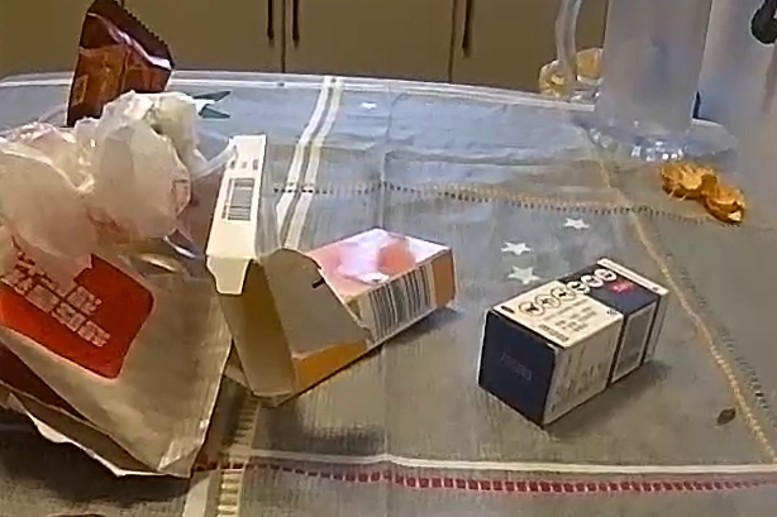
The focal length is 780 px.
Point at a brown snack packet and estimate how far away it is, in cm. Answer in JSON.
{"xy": [120, 52], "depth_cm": 26.8}
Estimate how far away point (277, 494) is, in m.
0.239
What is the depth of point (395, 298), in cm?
30.9
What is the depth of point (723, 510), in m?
0.236
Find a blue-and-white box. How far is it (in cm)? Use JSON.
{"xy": [563, 343], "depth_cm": 25.8}
